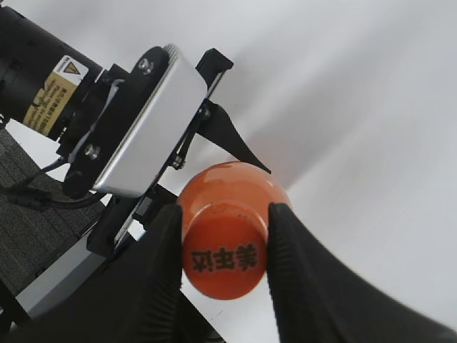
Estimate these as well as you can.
Q: Need to align with the cap near x=225, y=266: what's my horizontal and vertical correction? Measure in cm. Leave out the unit. Count right and up as positive.
A: (-0.1, -0.6)
Q: I'd like the distance from the camera to the cap near x=225, y=266. Measure in cm. Leave out the unit.
A: 11.4
